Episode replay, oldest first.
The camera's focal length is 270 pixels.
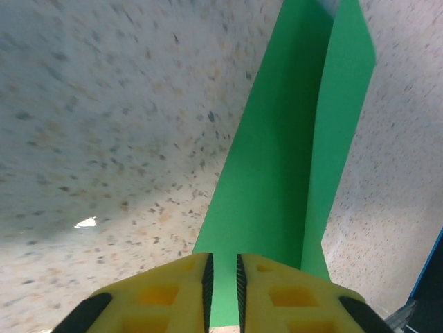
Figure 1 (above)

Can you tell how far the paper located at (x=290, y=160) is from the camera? 16.4 centimetres
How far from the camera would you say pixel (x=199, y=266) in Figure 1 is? 7.7 centimetres
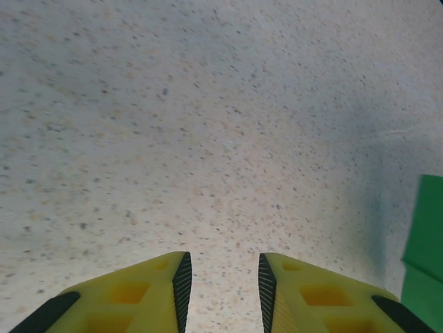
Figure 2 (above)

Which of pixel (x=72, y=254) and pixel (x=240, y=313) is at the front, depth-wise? pixel (x=72, y=254)
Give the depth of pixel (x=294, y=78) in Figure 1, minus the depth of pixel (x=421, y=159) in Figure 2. -24.1 centimetres
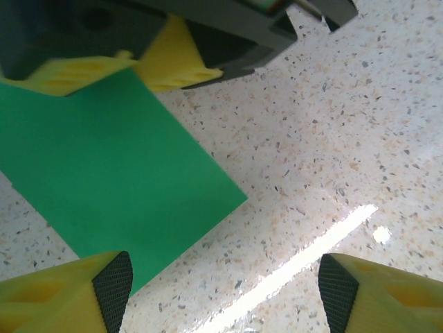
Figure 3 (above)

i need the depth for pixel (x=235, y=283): 15.2 centimetres
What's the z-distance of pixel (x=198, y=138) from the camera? 15.4 centimetres
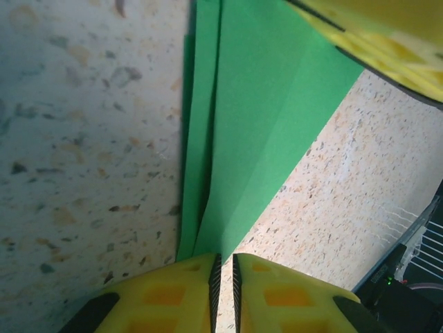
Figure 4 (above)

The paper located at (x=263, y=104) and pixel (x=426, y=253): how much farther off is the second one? 50.5 centimetres
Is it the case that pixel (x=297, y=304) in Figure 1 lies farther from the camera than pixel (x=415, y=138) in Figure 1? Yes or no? no
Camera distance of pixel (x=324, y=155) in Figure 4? 12.0 centimetres
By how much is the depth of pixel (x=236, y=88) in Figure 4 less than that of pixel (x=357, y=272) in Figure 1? 23.1 centimetres
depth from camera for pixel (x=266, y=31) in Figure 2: 25.1 centimetres
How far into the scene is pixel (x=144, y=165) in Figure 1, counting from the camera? 10.8 centimetres
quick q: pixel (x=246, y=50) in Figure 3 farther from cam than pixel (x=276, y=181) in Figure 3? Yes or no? no
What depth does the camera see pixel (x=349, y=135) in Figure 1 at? 19.4 centimetres
